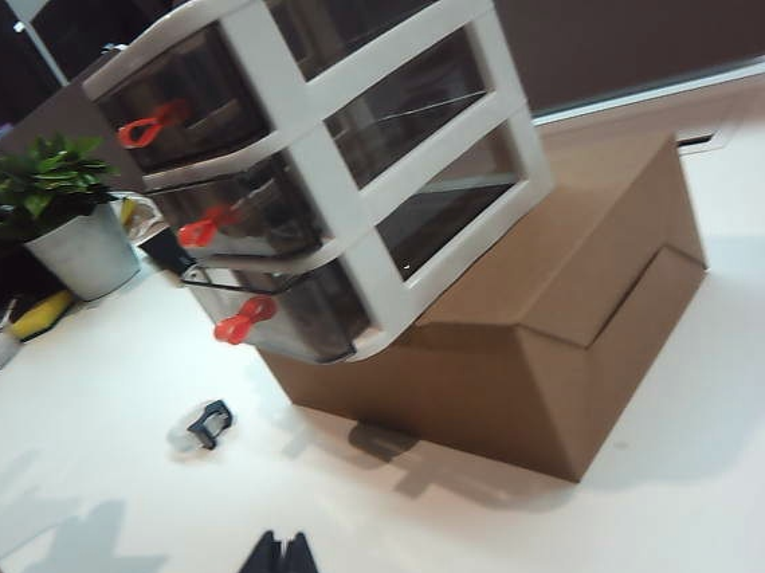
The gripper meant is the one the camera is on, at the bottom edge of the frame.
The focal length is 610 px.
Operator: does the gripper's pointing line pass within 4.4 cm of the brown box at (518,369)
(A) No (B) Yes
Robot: A
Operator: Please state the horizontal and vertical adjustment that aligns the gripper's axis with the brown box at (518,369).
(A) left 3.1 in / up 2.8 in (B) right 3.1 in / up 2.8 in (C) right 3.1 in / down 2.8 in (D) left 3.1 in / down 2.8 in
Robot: C
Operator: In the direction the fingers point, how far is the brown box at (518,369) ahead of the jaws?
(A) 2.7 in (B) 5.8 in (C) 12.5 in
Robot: B
